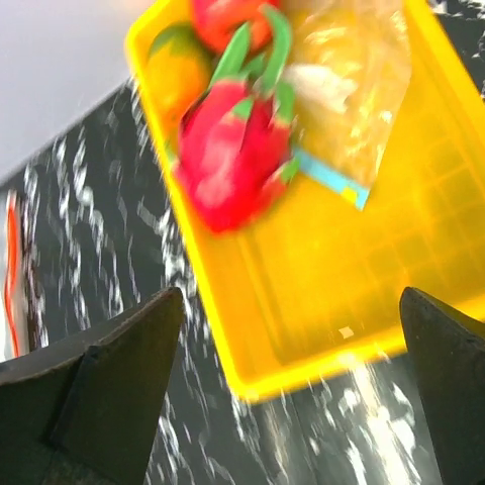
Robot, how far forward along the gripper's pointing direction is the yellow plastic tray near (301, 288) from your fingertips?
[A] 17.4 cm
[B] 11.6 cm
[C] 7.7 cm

[B] 11.6 cm

